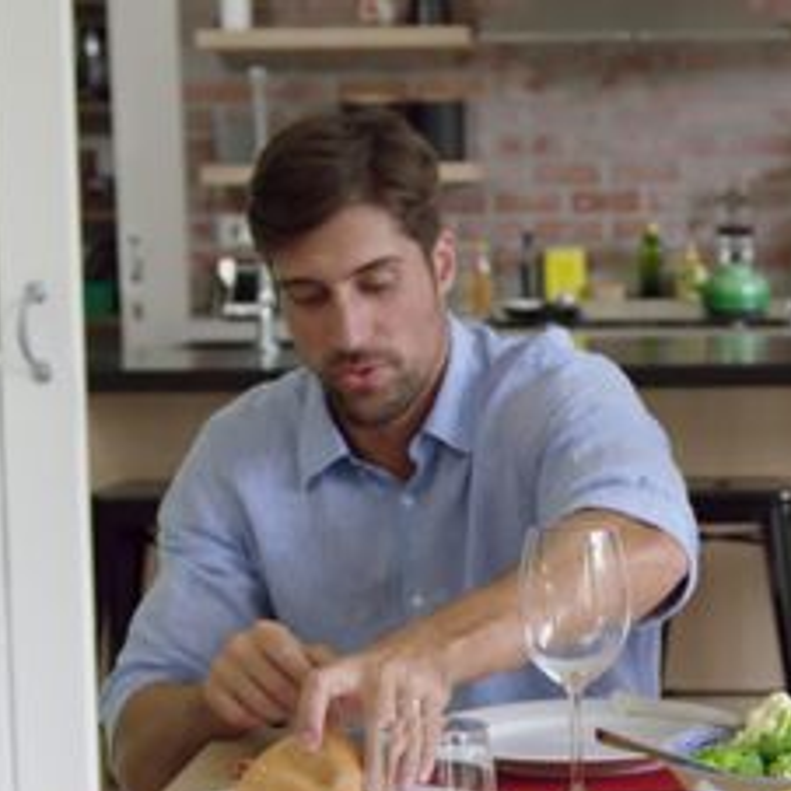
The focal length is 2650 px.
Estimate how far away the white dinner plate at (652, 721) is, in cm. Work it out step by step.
Edges: (458, 716), (722, 709)
Actual span ≈ 21.8 cm
Apparent span = √((722 - 458)² + (716 - 709)²) = 264 px
Depth = focal length × actual span / apparent span = 2650 × 21.8 / 264 = 218.8 cm
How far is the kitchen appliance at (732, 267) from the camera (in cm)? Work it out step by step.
Edges: (736, 224), (736, 323)
Actual span ≈ 26.9 cm
Apparent span = 323 - 224 = 99 px
Depth = focal length × actual span / apparent span = 2650 × 26.9 / 99 = 720.1 cm
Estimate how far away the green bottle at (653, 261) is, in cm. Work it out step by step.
Edges: (652, 224), (652, 299)
Actual span ≈ 21.7 cm
Apparent span = 299 - 224 = 75 px
Depth = focal length × actual span / apparent span = 2650 × 21.7 / 75 = 766.7 cm
